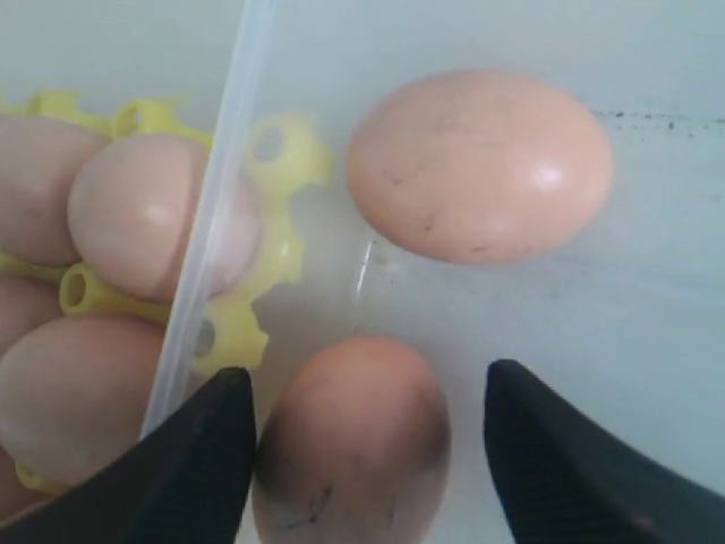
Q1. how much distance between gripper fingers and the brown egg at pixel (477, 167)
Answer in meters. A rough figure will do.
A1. ~0.06 metres

